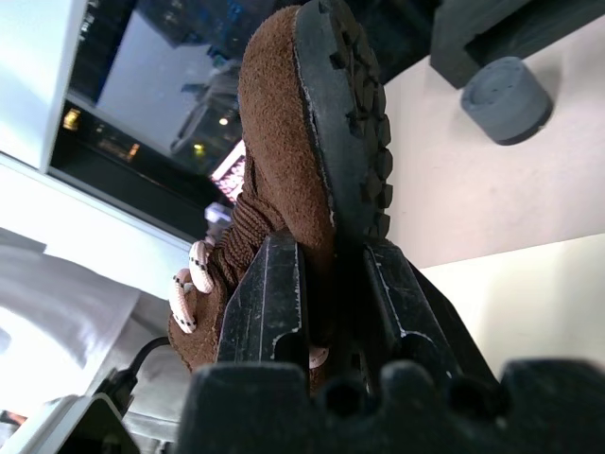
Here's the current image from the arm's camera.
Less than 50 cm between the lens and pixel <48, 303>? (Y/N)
N
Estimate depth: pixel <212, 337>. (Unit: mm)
106 mm
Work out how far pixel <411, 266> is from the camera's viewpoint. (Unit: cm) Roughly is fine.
8 cm
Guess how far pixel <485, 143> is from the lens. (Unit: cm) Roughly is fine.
41 cm
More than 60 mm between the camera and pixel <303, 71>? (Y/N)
Y
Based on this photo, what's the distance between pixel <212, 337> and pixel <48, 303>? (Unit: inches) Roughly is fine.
34 in
